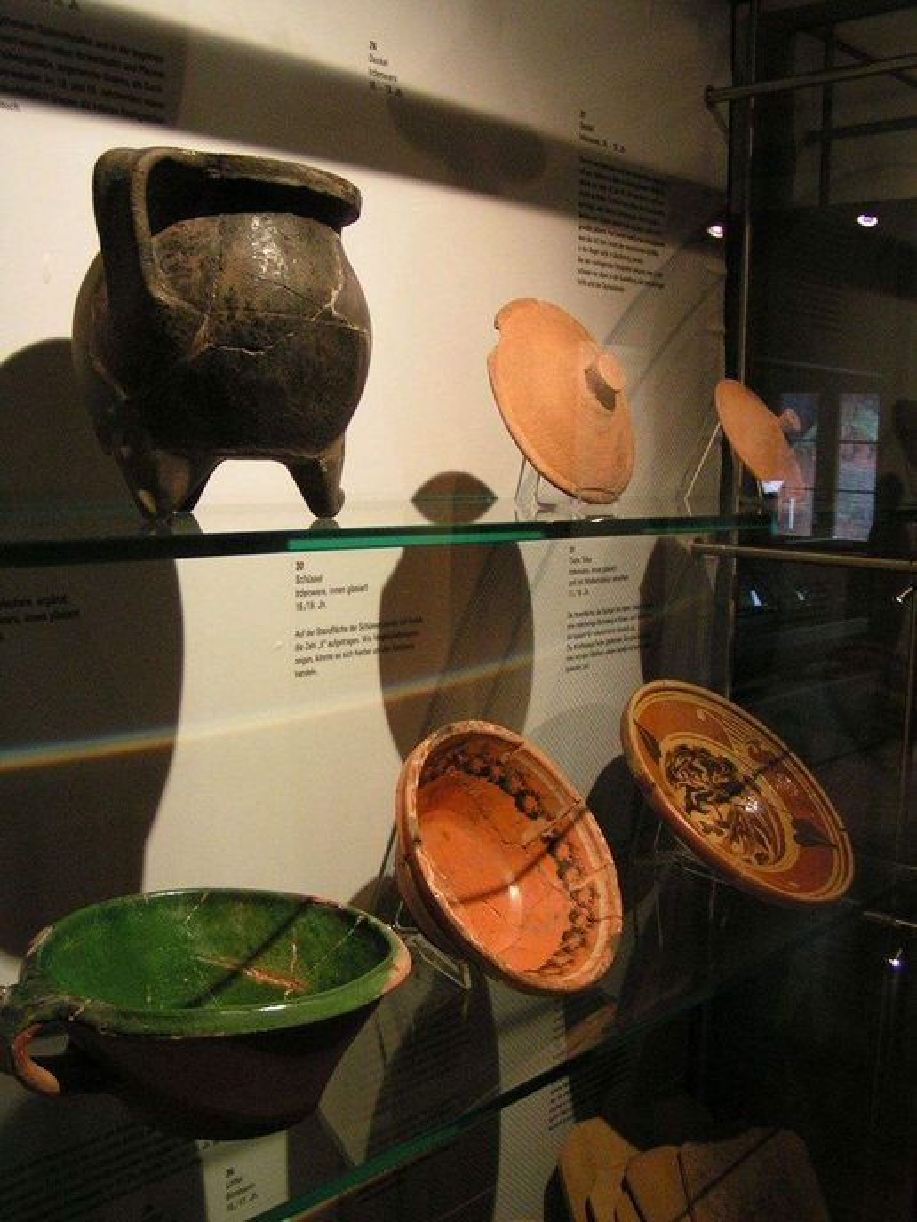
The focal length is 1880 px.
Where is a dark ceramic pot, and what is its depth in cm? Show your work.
Position in the image: (219, 322)
Edges: (194, 503), (205, 155)
Span in the image = √((205 − 194)² + (503 − 155)²) = 348 px
Physical span ≈ 18.0 cm
Depth = focal length × physical span ÷ span in the image = 1880 × 18.0 ÷ 348 = 97.2 cm
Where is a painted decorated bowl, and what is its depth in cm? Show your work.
Position in the image: (503, 860)
Edges: (429, 736), (582, 988)
Span in the image = √((582 − 429)² + (988 − 736)²) = 295 px
Physical span ≈ 19.5 cm
Depth = focal length × physical span ÷ span in the image = 1880 × 19.5 ÷ 295 = 124.3 cm
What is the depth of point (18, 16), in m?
1.041
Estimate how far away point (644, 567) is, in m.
1.477
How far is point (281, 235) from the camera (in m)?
0.980
